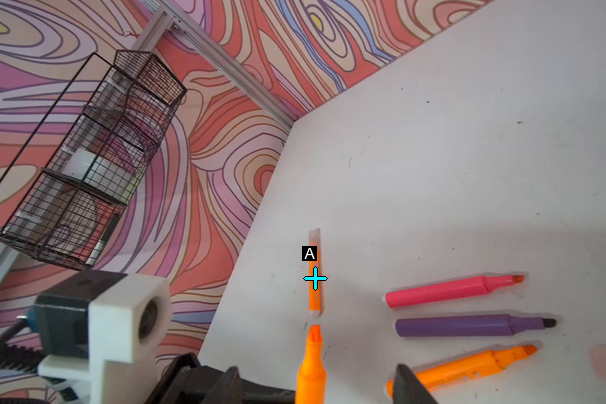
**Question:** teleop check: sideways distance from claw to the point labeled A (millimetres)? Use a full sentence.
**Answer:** The sideways correction needed to align the end effector with the point labeled A is 8 millimetres right.

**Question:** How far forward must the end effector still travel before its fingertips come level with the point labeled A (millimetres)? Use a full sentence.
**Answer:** For the fingertips to be even with the point labeled A, the arm must advance 252 millimetres.

